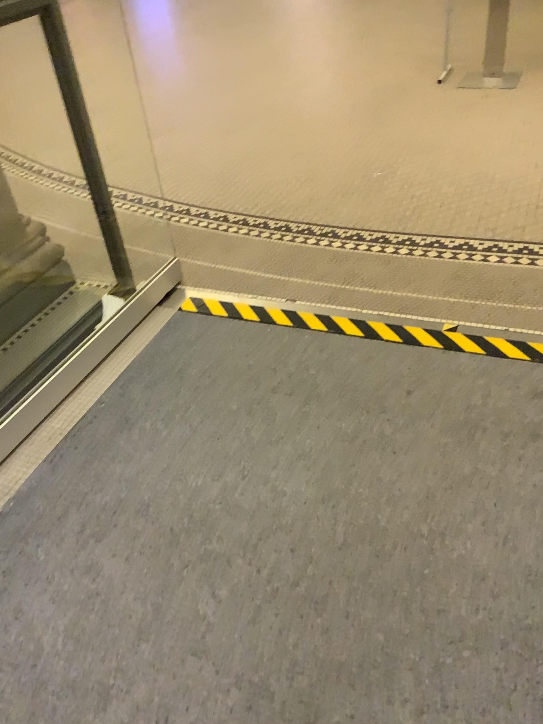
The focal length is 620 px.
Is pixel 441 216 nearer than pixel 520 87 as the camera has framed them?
Yes

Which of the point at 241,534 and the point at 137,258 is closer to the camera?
the point at 241,534

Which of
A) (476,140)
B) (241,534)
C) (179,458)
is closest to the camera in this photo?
(241,534)

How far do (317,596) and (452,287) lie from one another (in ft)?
4.82

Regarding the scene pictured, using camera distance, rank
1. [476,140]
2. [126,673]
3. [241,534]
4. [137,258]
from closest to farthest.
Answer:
1. [126,673]
2. [241,534]
3. [137,258]
4. [476,140]

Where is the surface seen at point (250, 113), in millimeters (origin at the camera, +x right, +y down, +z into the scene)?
(-167, -1922, 4805)

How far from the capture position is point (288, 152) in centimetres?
397

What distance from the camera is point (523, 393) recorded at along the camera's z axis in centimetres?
198

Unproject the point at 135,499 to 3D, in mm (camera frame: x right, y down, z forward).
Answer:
(-395, 398, 1808)

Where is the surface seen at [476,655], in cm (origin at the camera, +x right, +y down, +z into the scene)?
(44, 64, 136)

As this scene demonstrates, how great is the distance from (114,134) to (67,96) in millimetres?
2469

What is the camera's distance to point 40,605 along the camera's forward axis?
61.6 inches

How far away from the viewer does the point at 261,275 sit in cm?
276

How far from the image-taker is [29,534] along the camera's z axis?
1735 mm

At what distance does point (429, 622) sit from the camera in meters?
1.42

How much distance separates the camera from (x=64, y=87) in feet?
7.66

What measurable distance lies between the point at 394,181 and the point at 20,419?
7.70ft

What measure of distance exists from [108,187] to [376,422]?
2643 millimetres

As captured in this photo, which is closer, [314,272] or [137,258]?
[314,272]

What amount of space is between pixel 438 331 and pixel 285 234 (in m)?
1.06

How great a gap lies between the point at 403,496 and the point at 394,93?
13.1 feet

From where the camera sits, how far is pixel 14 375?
240 cm

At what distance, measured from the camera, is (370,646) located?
54.9 inches
